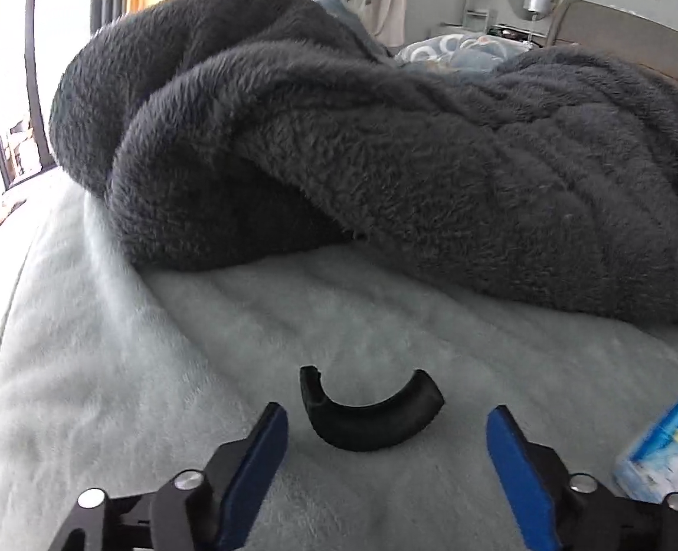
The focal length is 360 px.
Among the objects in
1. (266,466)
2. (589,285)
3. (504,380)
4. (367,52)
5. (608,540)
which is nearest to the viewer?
(608,540)

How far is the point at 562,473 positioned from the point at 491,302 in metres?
0.134

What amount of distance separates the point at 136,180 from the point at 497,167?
17.9 cm

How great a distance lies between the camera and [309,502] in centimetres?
9.7

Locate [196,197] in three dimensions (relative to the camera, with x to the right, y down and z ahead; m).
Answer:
(-0.069, -0.038, 0.163)

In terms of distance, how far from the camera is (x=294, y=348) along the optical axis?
15.7cm

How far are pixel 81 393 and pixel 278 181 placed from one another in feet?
0.442

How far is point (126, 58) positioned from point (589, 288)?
31.1 cm

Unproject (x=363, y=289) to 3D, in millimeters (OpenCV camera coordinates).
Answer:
(13, 7, 194)

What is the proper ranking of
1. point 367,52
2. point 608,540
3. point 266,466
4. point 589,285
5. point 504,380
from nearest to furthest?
1. point 608,540
2. point 266,466
3. point 504,380
4. point 589,285
5. point 367,52

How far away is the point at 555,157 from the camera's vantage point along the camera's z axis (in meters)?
0.189

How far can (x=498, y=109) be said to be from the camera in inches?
8.65

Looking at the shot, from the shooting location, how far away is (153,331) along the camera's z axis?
0.473ft

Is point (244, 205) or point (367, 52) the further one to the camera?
point (367, 52)

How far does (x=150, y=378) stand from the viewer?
0.425ft

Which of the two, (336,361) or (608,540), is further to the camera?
(336,361)

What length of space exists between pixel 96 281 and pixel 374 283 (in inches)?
6.49

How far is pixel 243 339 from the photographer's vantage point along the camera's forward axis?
15.8 cm

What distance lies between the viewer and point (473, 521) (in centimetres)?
9.3

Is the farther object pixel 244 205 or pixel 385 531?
pixel 244 205

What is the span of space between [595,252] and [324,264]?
155 millimetres

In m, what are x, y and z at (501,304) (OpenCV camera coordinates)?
(0.092, 0.015, 0.191)

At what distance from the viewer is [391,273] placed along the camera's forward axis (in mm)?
207
